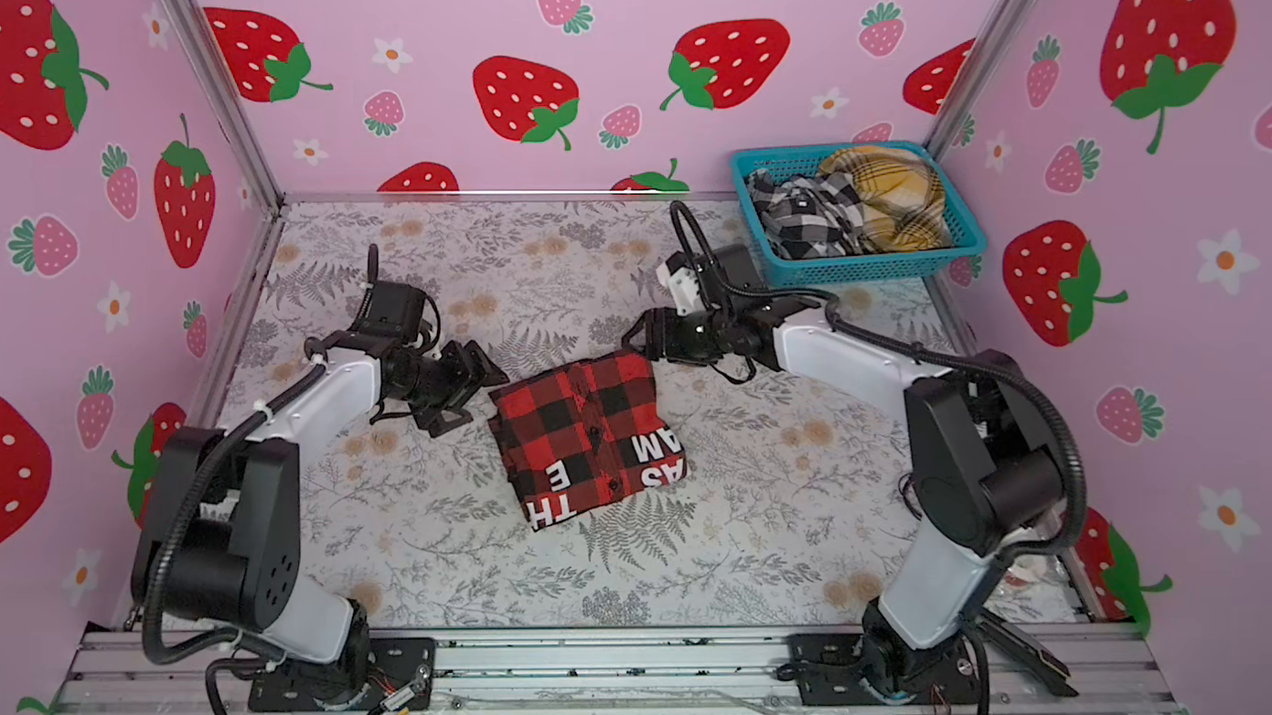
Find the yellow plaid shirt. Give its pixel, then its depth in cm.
(903, 197), 108.6 cm
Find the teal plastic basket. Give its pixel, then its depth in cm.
(889, 208), 110.0 cm
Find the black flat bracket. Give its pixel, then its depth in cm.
(1052, 671), 73.9 cm
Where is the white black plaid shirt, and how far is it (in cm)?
(825, 203), 110.1 cm
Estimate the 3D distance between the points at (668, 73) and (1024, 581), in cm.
83.6
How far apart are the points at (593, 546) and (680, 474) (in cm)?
14.6
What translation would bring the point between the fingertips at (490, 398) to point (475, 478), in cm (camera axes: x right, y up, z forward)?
-2.2, -11.1, 0.8
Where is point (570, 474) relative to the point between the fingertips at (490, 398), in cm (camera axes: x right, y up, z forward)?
10.6, -8.7, -4.8
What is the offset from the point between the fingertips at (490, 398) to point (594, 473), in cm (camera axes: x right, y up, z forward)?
13.7, -8.6, -4.8
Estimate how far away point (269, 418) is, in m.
0.51
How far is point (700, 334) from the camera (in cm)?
81.3
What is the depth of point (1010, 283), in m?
1.00
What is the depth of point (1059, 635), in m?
0.79
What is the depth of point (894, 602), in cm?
64.8
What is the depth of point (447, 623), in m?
0.79
